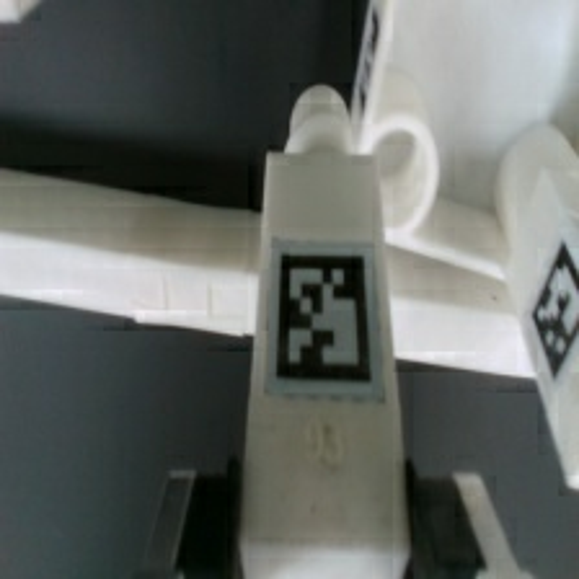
- From where the camera sits, does the spot at pixel 19,528 lie nearer than the spot at pixel 135,208? Reply YES or NO.
- NO
- From where the camera sits, does the spot at pixel 427,420 lie nearer than the spot at pixel 476,360? Reply YES or NO.
- NO
- From where the camera sits, does the spot at pixel 476,115 lie nearer than the spot at pixel 195,383? Reply YES or NO.
- YES
